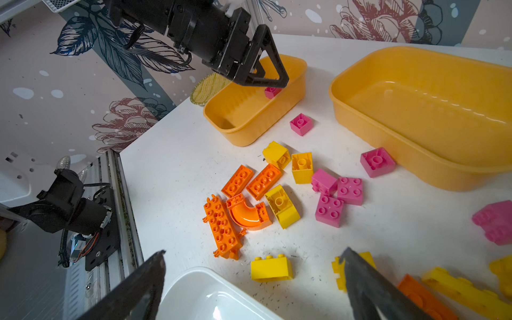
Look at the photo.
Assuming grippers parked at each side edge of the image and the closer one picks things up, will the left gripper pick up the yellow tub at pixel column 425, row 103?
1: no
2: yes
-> 1
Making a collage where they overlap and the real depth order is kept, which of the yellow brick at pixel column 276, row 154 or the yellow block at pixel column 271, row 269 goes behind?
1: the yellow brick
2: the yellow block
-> 1
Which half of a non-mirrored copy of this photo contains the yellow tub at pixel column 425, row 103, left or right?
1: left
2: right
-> 2
